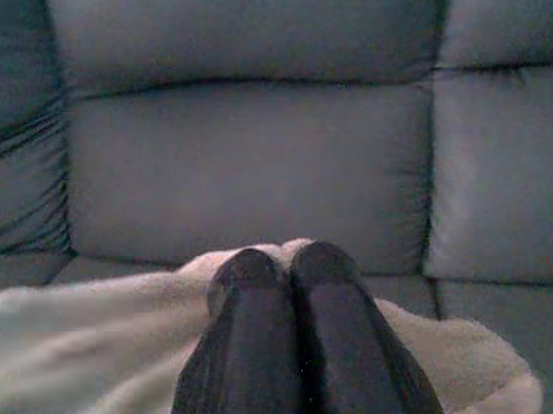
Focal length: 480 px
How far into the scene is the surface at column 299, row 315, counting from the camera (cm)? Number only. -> 7.5
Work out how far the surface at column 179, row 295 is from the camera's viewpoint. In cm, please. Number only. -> 10.8
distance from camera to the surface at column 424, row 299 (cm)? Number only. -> 61.0
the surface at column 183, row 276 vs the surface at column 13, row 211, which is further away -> surface at column 13, row 211
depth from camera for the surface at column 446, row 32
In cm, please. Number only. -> 60.1
